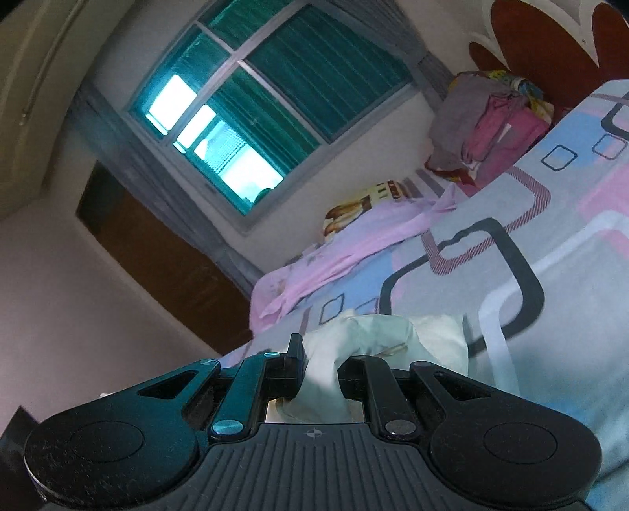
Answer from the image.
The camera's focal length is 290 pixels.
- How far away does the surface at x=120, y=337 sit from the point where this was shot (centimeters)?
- 205.4cm.
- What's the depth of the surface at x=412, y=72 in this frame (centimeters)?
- 135.8cm.
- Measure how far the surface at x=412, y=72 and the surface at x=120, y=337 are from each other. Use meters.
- 2.925m.
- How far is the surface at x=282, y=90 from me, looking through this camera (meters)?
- 1.595m.
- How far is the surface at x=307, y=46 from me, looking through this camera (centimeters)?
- 142.6cm.
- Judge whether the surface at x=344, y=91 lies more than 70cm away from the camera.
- Yes.
